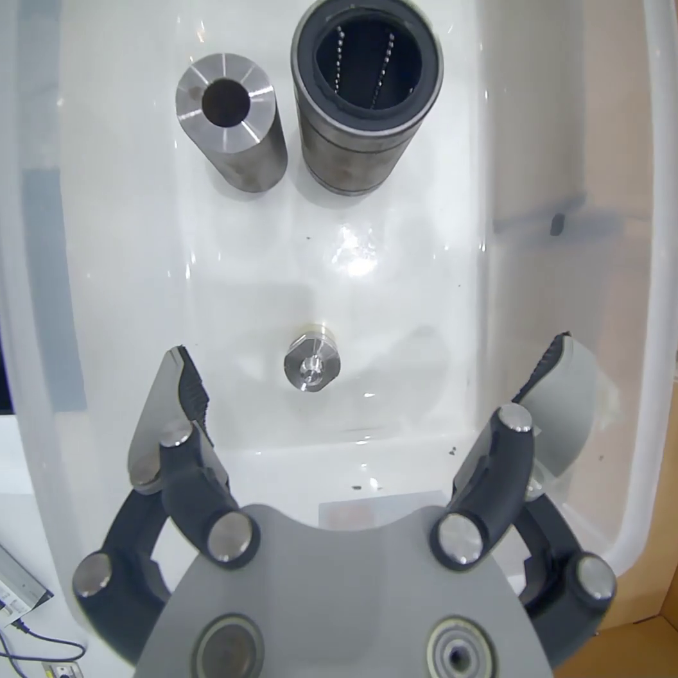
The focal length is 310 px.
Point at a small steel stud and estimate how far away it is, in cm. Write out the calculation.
Location: (310, 367)
Edge pixels: (287, 379), (335, 343)
Size in pixels = sqrt((335 - 287)^2 + (379 - 343)^2) = 60 px
Real size ≈ 2.6 cm
Depth = focal length * real size / size in pixels = 310 * 2.6 / 60 = 13.4 cm
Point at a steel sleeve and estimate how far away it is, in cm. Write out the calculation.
Location: (228, 123)
Edge pixels: (186, 133), (279, 114)
Size in pixels = sqrt((279 - 186)^2 + (133 - 114)^2) = 95 px
Real size ≈ 3.5 cm
Depth = focal length * real size / size in pixels = 310 * 3.5 / 95 = 11.4 cm
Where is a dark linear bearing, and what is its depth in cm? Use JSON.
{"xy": [368, 96], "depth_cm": 12.9}
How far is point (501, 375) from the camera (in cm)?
18.0
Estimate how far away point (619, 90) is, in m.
0.093
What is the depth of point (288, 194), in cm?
16.8
